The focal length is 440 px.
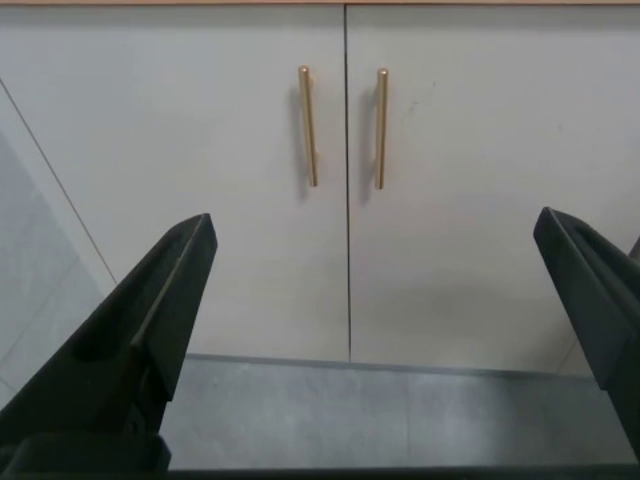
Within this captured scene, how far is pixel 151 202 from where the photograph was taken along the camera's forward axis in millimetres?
604

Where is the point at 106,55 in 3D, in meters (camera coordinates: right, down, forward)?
(-0.224, -0.193, 0.469)

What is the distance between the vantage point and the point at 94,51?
1.538 ft

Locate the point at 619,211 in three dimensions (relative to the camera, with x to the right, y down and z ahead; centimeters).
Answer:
(37.9, -3.6, 52.9)

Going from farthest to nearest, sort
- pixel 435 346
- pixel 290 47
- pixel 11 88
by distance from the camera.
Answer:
pixel 435 346, pixel 11 88, pixel 290 47

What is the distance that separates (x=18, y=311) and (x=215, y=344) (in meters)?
0.33

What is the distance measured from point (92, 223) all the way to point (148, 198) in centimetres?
11.2

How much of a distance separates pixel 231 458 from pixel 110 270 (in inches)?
16.30

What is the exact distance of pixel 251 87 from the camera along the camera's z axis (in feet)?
1.56

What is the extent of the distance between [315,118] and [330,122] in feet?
0.06

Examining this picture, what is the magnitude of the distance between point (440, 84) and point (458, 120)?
4.7cm

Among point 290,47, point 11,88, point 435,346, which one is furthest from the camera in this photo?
point 435,346

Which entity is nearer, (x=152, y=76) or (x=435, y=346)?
(x=152, y=76)

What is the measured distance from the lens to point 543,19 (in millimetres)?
392

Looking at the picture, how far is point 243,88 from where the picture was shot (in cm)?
47.7

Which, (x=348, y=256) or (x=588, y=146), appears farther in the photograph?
(x=348, y=256)

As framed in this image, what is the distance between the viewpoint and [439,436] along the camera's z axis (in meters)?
0.82

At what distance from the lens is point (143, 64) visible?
0.47 meters

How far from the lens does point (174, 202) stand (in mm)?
600

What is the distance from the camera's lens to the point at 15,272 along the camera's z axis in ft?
1.93

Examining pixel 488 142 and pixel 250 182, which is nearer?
pixel 488 142

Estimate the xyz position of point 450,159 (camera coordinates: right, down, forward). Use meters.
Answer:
(0.152, -0.095, 0.507)

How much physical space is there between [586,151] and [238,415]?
2.497ft
